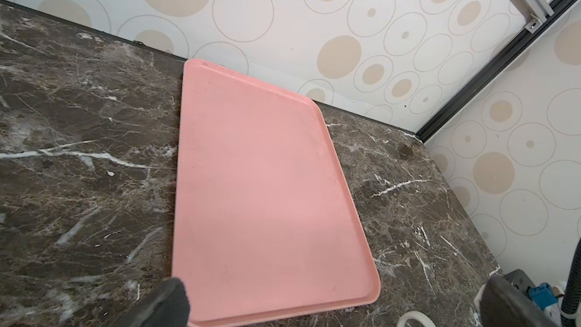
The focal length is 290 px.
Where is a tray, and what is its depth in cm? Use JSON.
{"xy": [272, 257], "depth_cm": 34.9}
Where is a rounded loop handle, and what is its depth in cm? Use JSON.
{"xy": [407, 317], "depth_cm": 40.6}
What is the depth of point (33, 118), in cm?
29.5
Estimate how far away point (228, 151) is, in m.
0.409
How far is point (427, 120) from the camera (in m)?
0.935
